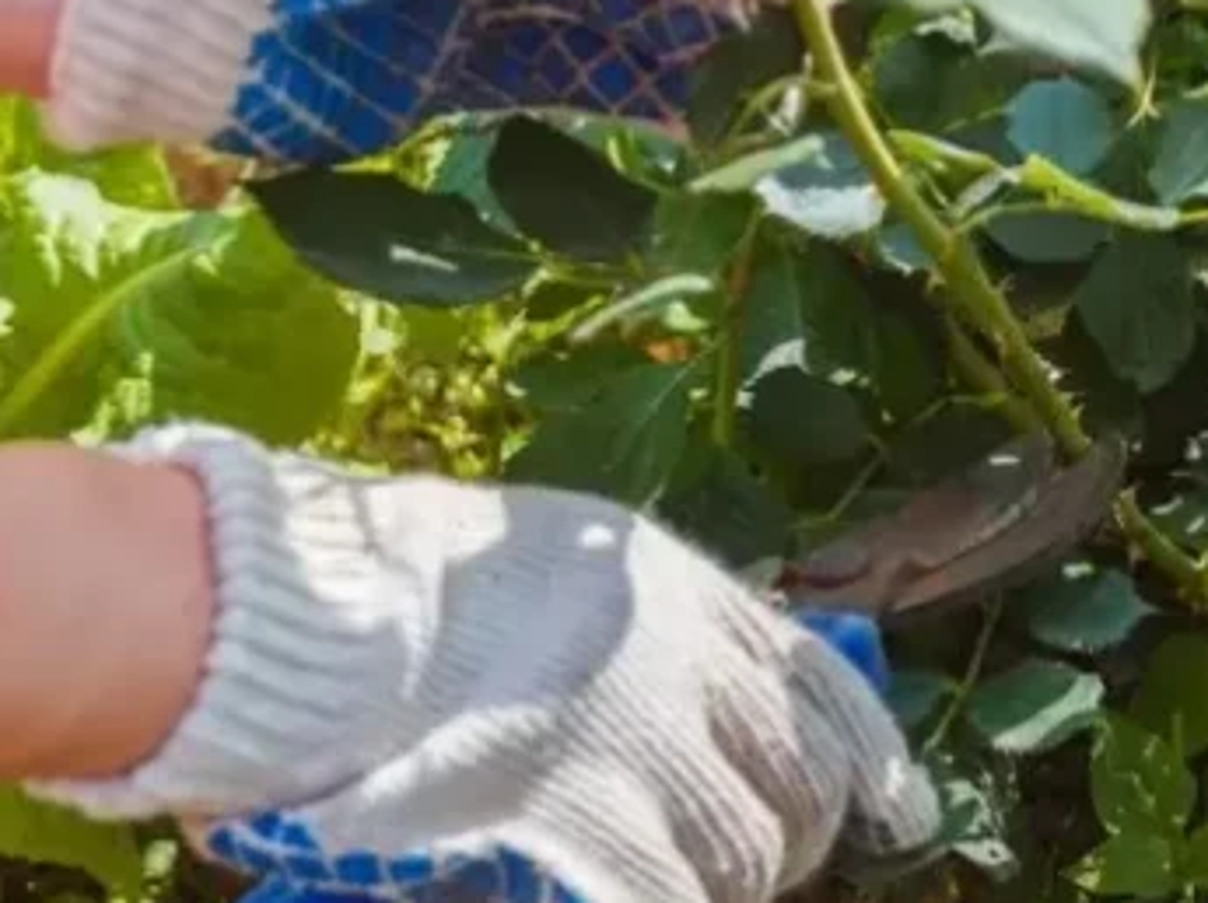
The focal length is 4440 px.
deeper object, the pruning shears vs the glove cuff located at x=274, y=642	pruning shears
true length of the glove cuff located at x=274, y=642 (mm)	69
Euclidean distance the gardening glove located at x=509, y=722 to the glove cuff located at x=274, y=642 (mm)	47
